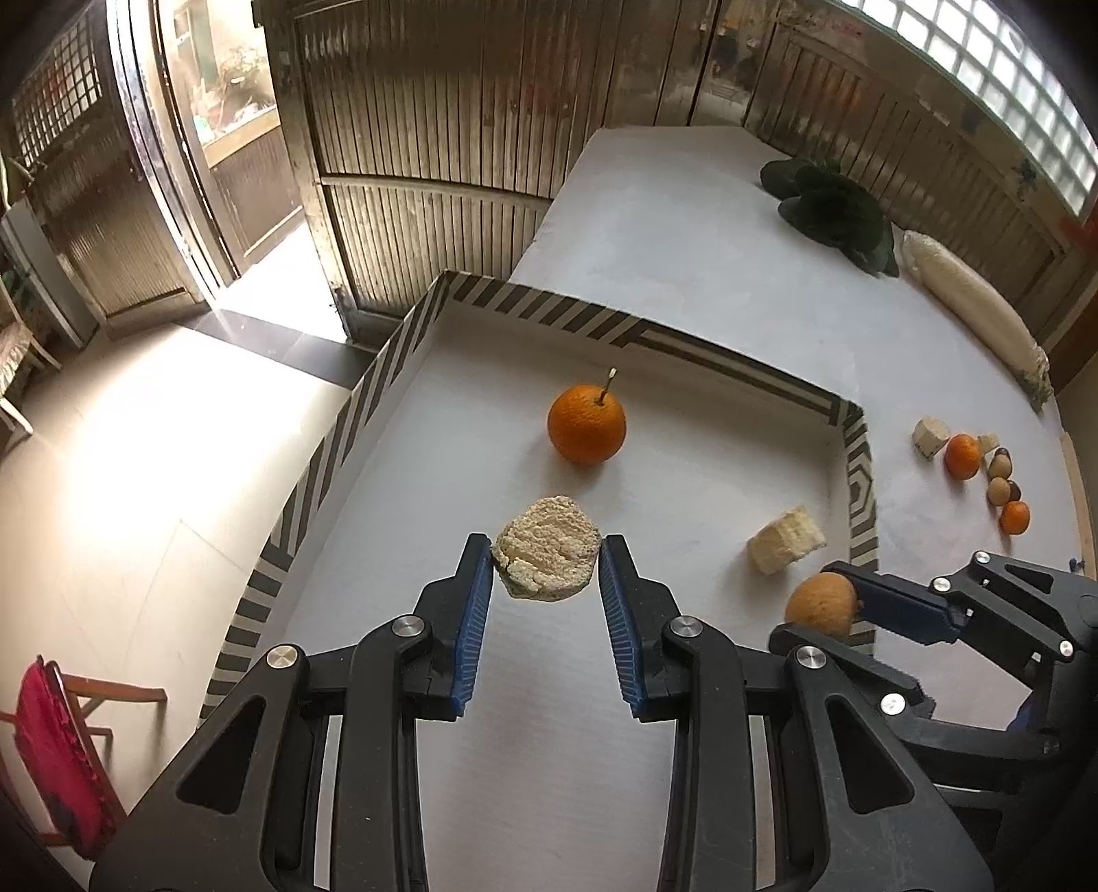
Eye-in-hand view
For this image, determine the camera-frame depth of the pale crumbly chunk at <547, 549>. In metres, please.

0.11 m

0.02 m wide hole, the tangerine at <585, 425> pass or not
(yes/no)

no

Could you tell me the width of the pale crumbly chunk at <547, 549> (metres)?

0.03 m

